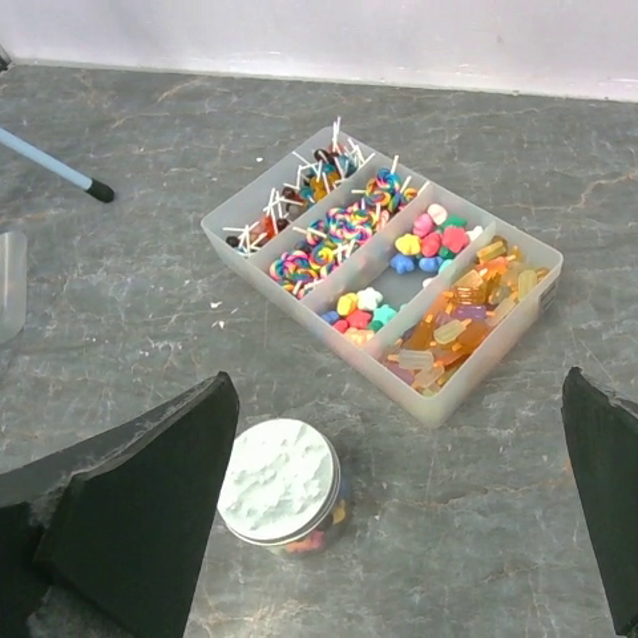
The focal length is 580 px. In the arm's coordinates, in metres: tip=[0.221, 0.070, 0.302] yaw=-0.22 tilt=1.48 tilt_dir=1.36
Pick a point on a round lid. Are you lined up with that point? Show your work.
Round lid: pixel (275, 492)
Where the gripper would land, going straight down: (449, 585)
Gap right in the image ≈ -0.107 m
Gap up in the image ≈ 0.047 m
Image right, in the arm's axes = (cos(yaw), sin(yaw)) = (cos(-0.22), sin(-0.22)) = (0.976, -0.218)
Image up, in the arm's axes = (-sin(yaw), cos(yaw)) = (0.218, 0.976)
Move = gap right × image right + gap up × image up = -0.107 × (0.976, -0.218) + 0.047 × (0.218, 0.976) = (-0.094, 0.069) m
Target = tip + move = (0.221, 0.070) + (-0.094, 0.069) = (0.127, 0.139) m
Length of the move = √((-0.094)² + 0.069²) = 0.117 m
Lined up (within 0.02 m)? 0.117 ≥ 0.02, so no
